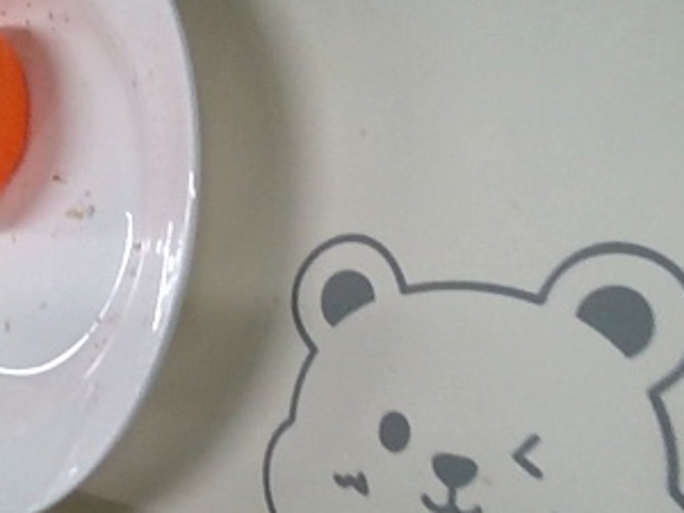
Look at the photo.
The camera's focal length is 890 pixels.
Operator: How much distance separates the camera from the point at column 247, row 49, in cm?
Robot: 26.9 centimeters
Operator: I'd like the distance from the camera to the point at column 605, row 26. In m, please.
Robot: 0.218 meters
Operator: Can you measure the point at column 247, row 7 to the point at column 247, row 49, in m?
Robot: 0.012 meters
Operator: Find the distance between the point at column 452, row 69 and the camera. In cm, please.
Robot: 23.6 centimeters
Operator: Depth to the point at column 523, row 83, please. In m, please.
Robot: 0.226 meters
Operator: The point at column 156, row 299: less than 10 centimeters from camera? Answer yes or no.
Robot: no
